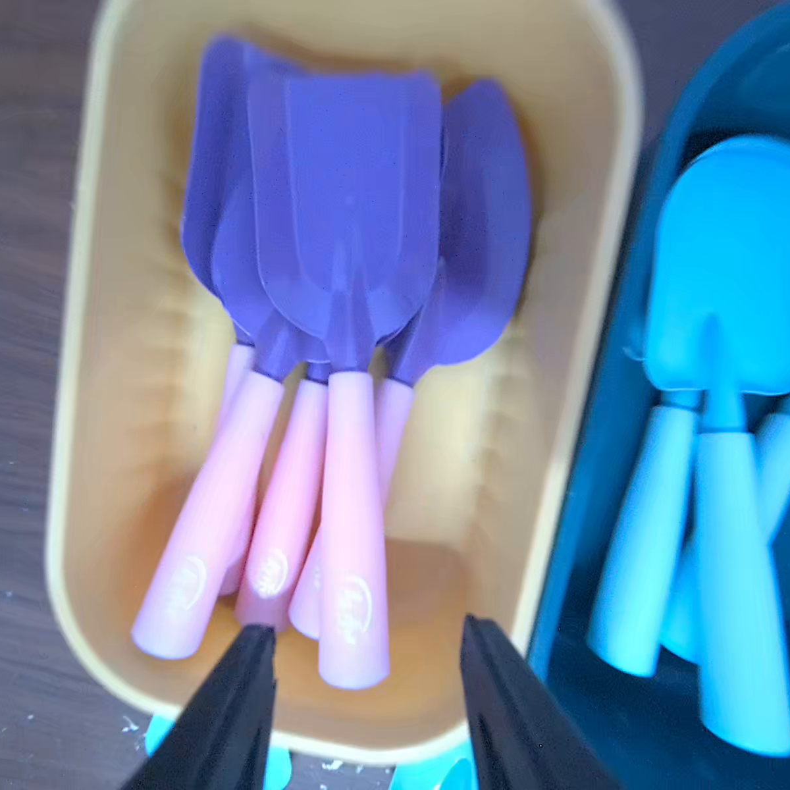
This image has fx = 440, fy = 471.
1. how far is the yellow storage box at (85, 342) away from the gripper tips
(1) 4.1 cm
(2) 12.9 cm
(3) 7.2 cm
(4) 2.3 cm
2
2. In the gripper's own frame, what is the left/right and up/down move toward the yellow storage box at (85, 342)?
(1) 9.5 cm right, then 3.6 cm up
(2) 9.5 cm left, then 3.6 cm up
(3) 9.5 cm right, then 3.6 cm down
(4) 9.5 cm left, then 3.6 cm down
2
